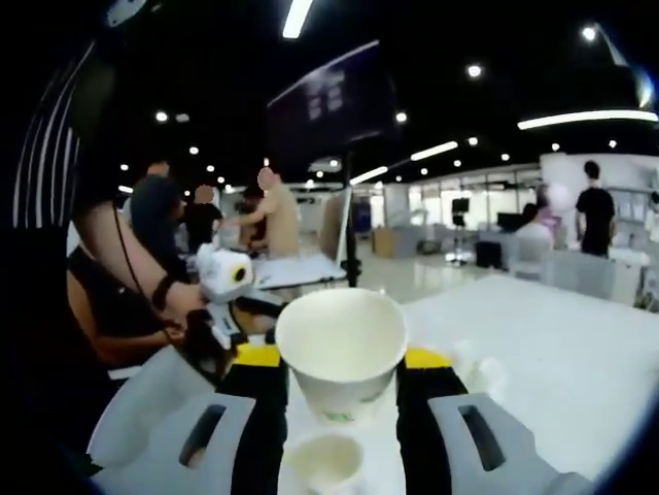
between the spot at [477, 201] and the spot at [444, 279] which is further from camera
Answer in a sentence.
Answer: Of the spot at [477, 201] and the spot at [444, 279], the camera is farther from the spot at [477, 201].
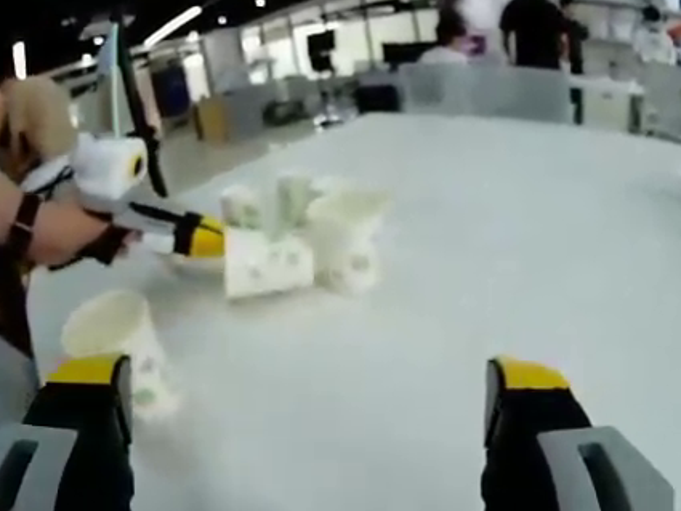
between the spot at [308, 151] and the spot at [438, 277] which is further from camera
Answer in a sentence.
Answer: Of the spot at [308, 151] and the spot at [438, 277], the camera is farther from the spot at [308, 151].
